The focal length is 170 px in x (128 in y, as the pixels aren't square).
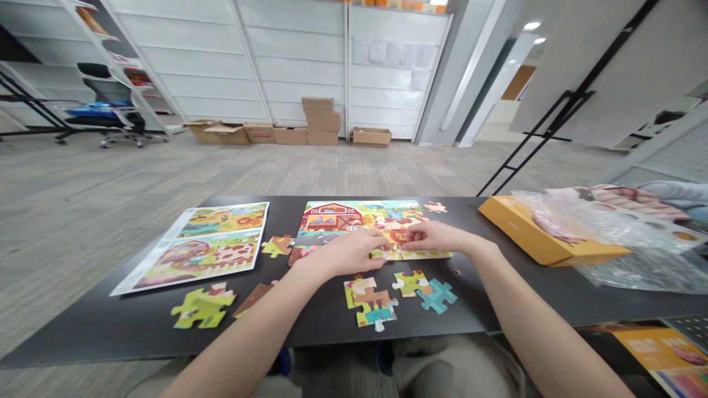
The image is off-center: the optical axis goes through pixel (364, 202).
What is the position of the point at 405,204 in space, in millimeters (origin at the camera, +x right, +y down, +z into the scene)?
(114, 9, 481)

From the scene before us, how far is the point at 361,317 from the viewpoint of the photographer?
240 millimetres

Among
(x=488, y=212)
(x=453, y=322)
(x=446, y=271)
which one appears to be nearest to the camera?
(x=453, y=322)

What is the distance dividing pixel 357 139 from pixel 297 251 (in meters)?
2.634

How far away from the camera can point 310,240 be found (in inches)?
14.02

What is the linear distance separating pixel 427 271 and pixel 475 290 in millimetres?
79

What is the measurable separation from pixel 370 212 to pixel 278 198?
122.5cm

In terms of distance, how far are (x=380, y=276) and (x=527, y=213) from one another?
38.2cm

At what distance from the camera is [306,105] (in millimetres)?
2141

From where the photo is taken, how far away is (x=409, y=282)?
0.950ft

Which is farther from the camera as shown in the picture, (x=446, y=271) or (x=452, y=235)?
(x=446, y=271)

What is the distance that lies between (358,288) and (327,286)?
0.052 meters

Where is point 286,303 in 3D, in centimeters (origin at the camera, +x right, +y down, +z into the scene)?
(-9.0, 15.4, 19.5)

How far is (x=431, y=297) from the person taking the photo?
0.890 ft

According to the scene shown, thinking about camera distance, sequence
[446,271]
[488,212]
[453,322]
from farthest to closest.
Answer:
[488,212] > [446,271] > [453,322]

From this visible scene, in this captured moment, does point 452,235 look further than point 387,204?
No

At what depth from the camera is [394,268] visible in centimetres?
31.3

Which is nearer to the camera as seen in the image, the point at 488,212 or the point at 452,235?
the point at 452,235

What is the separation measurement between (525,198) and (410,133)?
2826 millimetres

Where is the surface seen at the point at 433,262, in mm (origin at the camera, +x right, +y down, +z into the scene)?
(136, 157, 337)

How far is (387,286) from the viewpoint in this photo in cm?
28.1

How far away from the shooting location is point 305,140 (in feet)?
8.070

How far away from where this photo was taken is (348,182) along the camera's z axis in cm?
168.3
